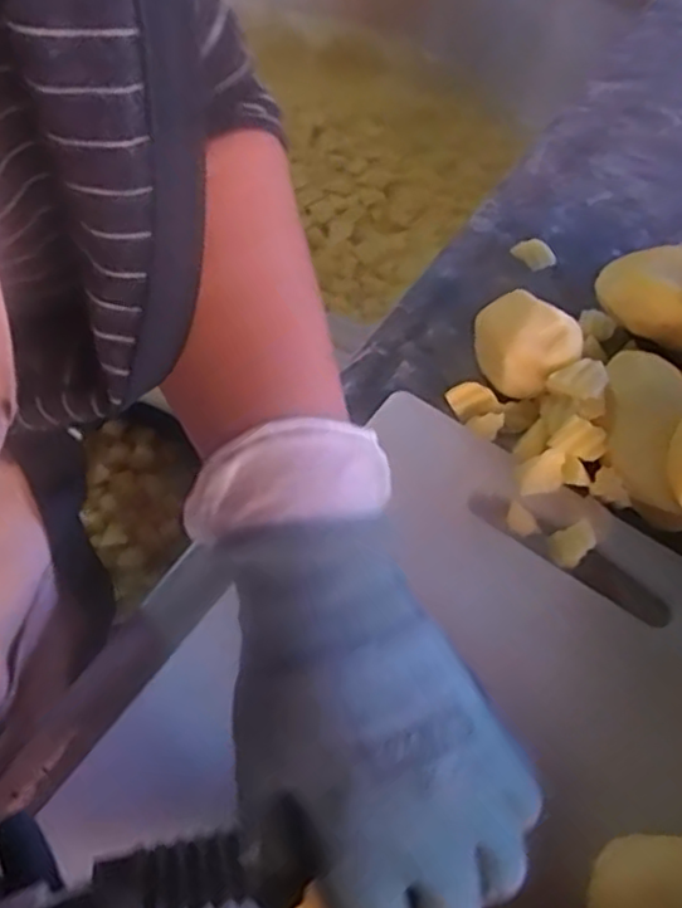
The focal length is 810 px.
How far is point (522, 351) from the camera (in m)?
0.45
